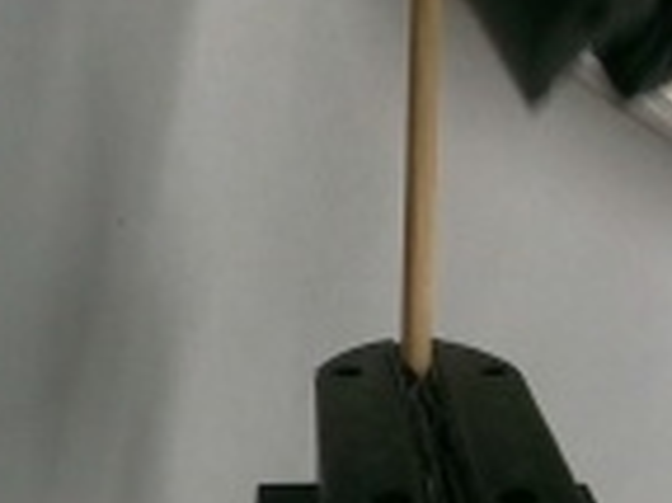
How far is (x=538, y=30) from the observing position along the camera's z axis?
83 mm

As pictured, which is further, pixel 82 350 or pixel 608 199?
pixel 608 199

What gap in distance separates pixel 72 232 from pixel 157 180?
0.043 ft

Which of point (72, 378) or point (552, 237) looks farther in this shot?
point (552, 237)

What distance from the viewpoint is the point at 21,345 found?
0.373 feet

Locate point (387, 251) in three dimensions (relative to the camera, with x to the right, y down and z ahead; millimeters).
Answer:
(8, 0, 153)

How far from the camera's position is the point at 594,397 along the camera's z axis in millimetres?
193

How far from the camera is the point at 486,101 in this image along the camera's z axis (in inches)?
6.61

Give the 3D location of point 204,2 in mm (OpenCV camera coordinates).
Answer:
(-16, -30, 130)

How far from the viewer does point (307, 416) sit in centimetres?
14.3

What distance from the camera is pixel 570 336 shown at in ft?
0.61

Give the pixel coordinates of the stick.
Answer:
[415,152]

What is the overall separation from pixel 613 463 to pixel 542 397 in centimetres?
2.9

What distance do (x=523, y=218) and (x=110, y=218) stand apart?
3.15 inches

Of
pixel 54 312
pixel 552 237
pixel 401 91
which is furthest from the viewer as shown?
pixel 552 237

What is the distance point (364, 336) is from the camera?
0.494 ft

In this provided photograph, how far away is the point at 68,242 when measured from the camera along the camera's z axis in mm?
118
